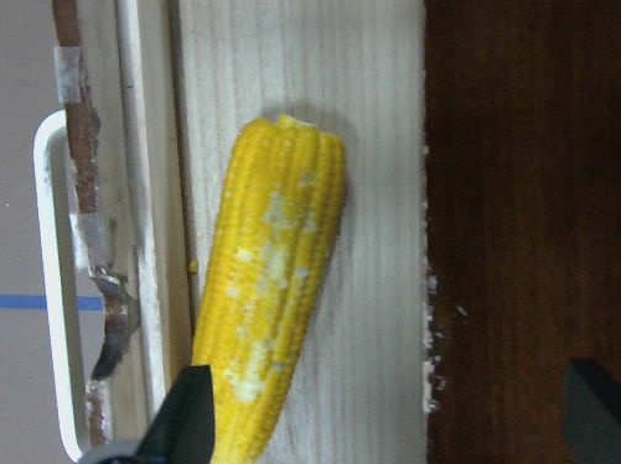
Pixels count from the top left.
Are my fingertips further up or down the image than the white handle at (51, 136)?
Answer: down
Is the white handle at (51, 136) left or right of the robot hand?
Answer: left
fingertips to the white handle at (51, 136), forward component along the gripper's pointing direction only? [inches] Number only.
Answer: 4
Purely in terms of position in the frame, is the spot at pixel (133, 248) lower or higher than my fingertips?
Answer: higher
